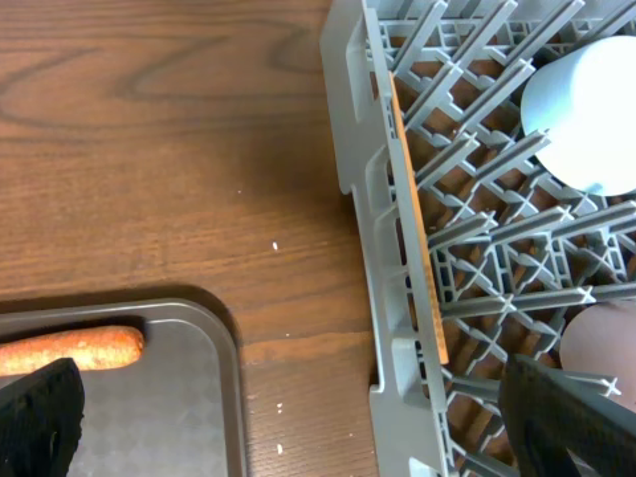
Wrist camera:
[INFO] the grey rack near [547, 249] lateral side relative to the gripper: right
[INFO] TCP aim correction toward the white cup near [612, 98]: right: 8.8 inches, up: 1.4 inches
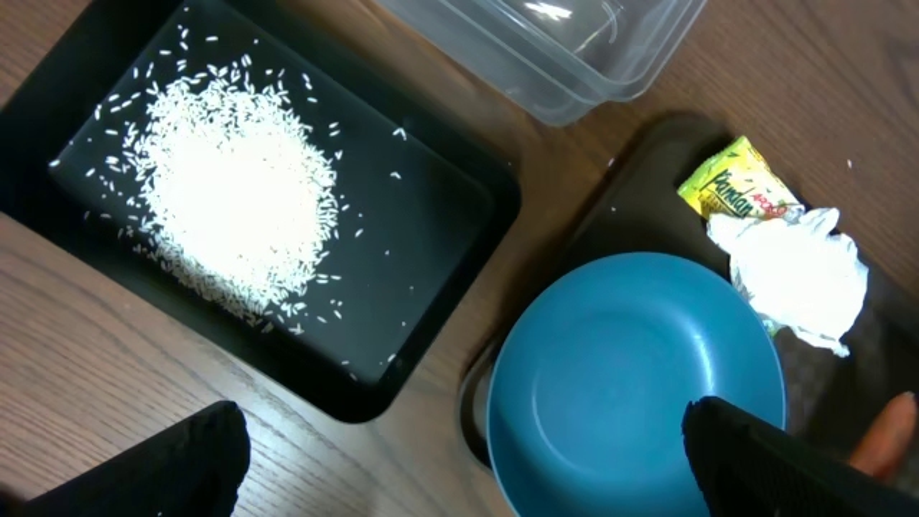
[INFO] the blue plate near [639, 338] lateral side relative to the gripper: right
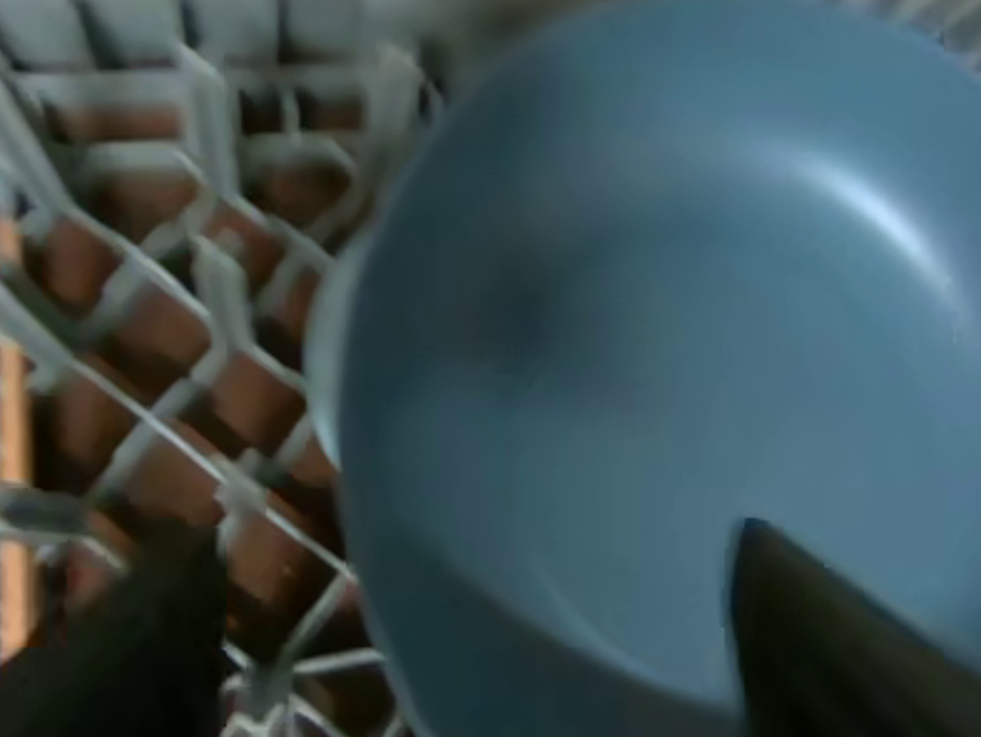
[INFO] the light blue bowl near [760, 287] lateral side relative to the gripper: right
